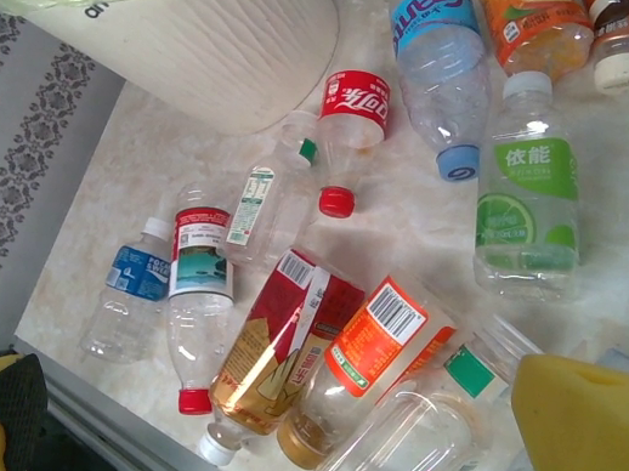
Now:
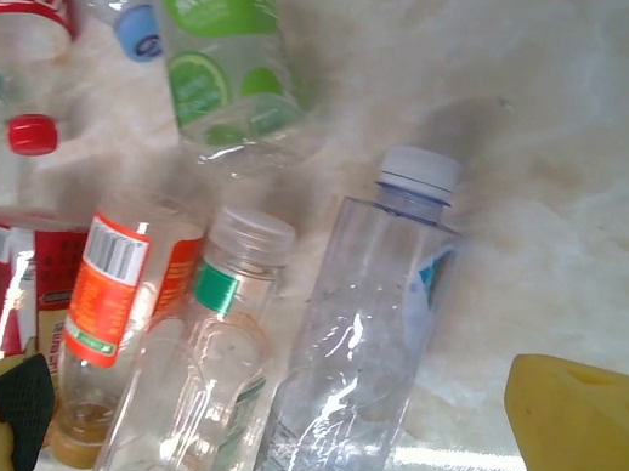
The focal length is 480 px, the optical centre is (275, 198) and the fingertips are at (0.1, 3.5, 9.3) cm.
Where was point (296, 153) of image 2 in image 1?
[559, 295]
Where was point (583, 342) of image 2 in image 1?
out of view
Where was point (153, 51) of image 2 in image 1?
[460, 177]
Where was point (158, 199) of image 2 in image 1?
[424, 284]
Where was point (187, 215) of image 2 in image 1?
[448, 307]
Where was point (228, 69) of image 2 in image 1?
[539, 218]
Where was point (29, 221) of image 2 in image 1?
[325, 265]
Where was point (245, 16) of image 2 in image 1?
[562, 184]
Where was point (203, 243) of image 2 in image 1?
[455, 333]
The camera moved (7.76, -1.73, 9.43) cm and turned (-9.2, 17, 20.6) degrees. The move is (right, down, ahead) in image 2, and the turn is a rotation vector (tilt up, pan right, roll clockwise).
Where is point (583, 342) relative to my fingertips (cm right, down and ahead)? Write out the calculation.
In image 1: out of view, so can't triangulate
Depth by eye ~ 19.9 cm
Right of the camera ~ 12.9 cm
Down from the camera ~ 6.1 cm
Offset = (right, down, depth) - fingertips = (12.9, 6.1, 19.9) - (0.1, 3.5, 9.3) = (12.8, 2.6, 10.6) cm
Is that point where the fingertips would close? no
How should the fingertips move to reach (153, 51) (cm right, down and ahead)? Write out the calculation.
In image 1: (460, 177)
Lens distortion: small
Without the rotation = (460, 177) rotated by (9.2, -17, -20.6) degrees = (283, 66)
Shift in x = 283 - 153 = 130 px
Pixels from centre = 283 - 275 = 8 px
Depth = (focal length * move right - pixels from centre * move ahead) / shift = (480 * 7.76 - 8 * 9.43) / 130 = (3724.8 - 75.44) / 130 = 3649.36 / 130 = 28.1 cm
Right of the camera = (x - centre x) * depth / focal length = (153 - 275) * 28.1 / 480 = -7.1 cm
Down from the camera = (y - centre y) * depth / focal length = (51 - 198) * 28.1 / 480 = -8.6 cm
Offset = (right, down, depth) - fingertips = (-7.1, -8.6, 28.1) - (0.1, 3.5, 9.3) = (-7.2, -12.1, 18.8) cm
Is that point where the fingertips would close? no
